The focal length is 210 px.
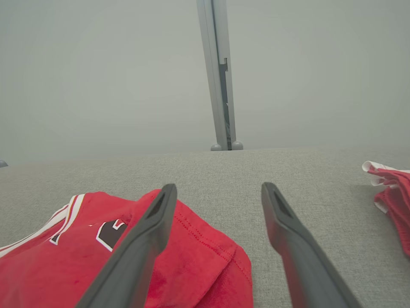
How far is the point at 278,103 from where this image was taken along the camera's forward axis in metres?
0.648

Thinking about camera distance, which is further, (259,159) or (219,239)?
(259,159)

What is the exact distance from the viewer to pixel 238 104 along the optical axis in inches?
26.61

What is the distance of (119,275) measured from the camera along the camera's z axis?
60 millimetres

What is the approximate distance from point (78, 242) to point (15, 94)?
0.855 meters

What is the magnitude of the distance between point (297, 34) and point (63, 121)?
821 mm

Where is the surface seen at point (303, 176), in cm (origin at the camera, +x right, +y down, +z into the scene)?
(15.2, 3.4, 31.2)

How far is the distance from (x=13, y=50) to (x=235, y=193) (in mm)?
862

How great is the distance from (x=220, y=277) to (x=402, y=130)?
2.520 feet

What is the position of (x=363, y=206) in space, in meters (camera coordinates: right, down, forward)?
(0.197, 0.065, 0.243)

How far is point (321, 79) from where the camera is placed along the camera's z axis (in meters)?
0.593

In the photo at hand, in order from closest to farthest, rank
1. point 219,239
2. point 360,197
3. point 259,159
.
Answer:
point 219,239 → point 360,197 → point 259,159

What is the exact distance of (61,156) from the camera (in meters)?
0.881

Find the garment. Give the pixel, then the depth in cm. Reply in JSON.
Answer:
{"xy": [71, 261], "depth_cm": 19.1}

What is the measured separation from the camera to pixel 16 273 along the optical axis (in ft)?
0.611

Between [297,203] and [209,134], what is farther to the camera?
[209,134]

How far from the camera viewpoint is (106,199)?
291mm

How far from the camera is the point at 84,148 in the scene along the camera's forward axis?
2.774 feet
